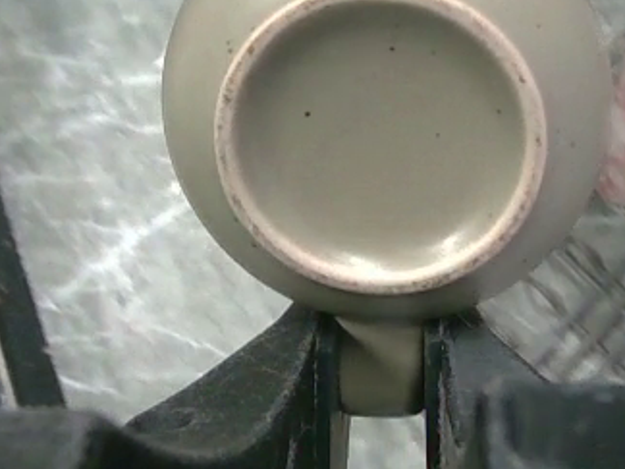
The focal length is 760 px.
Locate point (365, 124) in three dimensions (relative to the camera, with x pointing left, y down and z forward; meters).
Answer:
(-0.006, -0.013, 0.091)

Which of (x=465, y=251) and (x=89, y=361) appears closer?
(x=465, y=251)

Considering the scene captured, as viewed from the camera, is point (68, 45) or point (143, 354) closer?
point (143, 354)

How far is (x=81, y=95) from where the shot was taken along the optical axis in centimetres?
43.5

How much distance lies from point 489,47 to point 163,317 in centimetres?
34.6

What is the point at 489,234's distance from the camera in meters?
0.092

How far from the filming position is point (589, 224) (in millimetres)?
372

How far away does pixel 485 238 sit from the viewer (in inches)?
3.63

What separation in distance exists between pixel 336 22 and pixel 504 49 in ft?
0.063

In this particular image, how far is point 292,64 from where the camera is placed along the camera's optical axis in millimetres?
88

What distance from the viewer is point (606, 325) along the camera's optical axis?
364mm

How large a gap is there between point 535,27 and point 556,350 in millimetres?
306

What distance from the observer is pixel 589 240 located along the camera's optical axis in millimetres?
371

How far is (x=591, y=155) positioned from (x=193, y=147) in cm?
5.2

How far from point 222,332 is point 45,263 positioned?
4.08 inches

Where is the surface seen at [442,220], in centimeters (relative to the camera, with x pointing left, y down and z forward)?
(-1.6, -0.2, 9.4)

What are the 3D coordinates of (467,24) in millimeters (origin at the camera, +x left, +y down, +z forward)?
(-17, -23, 81)

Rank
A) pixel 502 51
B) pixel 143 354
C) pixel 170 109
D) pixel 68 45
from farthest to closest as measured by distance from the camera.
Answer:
pixel 68 45, pixel 143 354, pixel 170 109, pixel 502 51

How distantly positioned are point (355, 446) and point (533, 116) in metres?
0.318

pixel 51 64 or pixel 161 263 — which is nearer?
pixel 161 263

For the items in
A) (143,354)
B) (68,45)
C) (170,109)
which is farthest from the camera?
(68,45)

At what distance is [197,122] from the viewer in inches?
3.90

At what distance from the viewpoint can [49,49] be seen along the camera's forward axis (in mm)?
443
